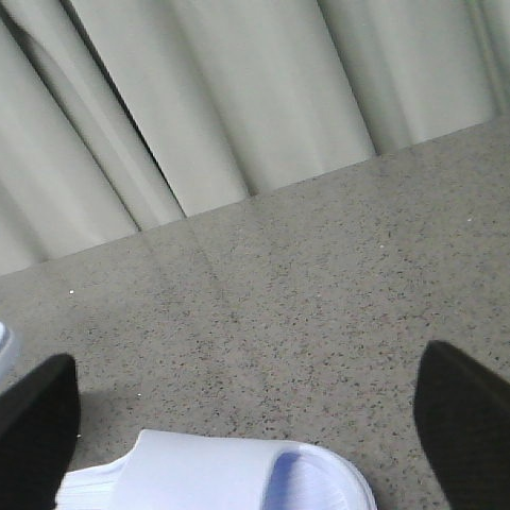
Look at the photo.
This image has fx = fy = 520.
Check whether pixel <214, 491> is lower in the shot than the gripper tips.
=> Yes.
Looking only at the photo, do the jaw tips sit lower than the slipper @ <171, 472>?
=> No.
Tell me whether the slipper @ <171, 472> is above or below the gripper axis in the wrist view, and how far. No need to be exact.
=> Shift 12 centimeters down to line up.
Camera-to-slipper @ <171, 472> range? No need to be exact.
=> About 26 centimeters from the camera.
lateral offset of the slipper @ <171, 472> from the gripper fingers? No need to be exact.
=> For the slipper @ <171, 472>: 4 centimeters to the left.
